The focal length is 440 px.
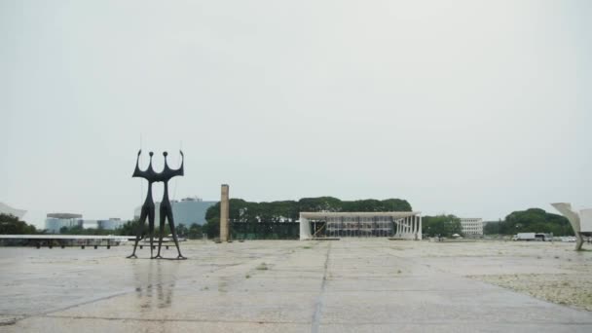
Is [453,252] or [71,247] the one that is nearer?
[453,252]

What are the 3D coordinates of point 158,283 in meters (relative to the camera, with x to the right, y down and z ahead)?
(-3.18, 2.71, 10.20)

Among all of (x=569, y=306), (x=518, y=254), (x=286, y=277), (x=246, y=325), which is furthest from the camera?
(x=518, y=254)

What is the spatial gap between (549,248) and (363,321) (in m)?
34.0

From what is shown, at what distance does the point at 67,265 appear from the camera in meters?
16.4

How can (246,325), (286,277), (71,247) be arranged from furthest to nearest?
1. (71,247)
2. (286,277)
3. (246,325)

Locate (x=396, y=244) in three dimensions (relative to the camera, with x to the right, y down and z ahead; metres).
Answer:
(11.02, 8.57, 48.34)

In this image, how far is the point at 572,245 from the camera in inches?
1640

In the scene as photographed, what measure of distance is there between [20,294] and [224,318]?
15.6ft

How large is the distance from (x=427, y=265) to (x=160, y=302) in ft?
37.0

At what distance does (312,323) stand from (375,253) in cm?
2141

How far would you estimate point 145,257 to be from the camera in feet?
74.6

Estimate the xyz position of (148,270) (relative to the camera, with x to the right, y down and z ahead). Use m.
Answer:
(-4.84, 3.40, 14.51)

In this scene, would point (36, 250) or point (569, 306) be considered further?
point (36, 250)

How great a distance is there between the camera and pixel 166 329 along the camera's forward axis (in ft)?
17.0

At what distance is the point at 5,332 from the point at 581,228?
3074 cm

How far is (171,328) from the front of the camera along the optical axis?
5246 millimetres

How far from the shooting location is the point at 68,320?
5707 millimetres

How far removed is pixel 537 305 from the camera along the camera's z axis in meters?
6.87

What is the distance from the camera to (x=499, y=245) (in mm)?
41125

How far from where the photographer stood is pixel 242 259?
20.8 meters

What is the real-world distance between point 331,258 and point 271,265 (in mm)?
5327

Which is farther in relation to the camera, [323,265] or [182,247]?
[182,247]
